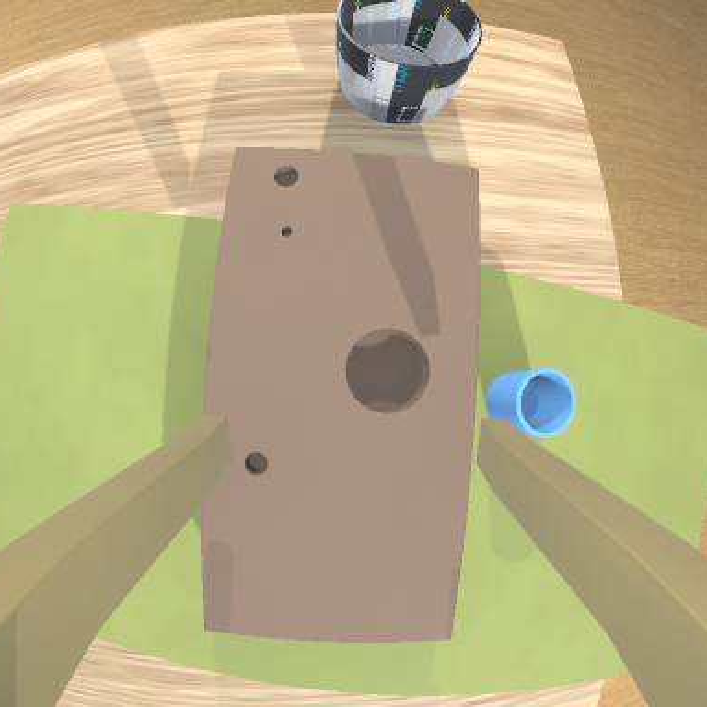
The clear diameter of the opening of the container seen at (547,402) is 1 in.
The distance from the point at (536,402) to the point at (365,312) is 4 in.
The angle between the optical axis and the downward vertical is 6°.
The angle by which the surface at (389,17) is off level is 85°.
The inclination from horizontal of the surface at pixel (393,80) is 89°.
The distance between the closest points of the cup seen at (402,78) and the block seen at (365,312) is 2 in.
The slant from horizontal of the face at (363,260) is 0°.
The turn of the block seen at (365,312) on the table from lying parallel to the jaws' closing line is 87°.
